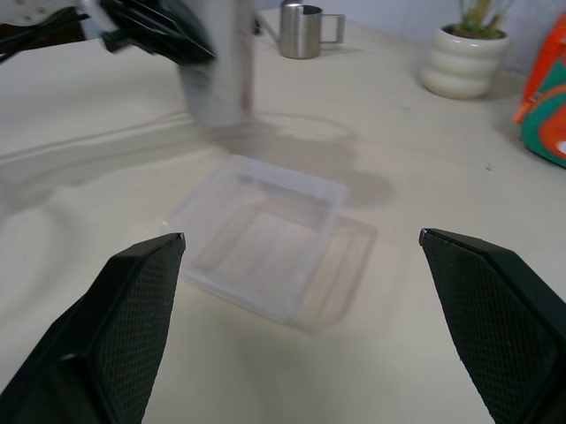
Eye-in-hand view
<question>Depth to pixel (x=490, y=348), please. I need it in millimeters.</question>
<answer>Approximately 70 mm.</answer>
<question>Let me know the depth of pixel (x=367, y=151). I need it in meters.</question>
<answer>Its depth is about 0.384 m.</answer>
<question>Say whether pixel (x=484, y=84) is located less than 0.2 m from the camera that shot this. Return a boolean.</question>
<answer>False</answer>
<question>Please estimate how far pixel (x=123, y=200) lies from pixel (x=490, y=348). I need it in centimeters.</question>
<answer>I'd say 30.7 cm.</answer>
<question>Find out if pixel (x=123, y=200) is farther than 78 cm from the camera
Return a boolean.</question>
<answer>False</answer>
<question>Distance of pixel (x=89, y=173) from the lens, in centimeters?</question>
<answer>34.5 cm from the camera.</answer>
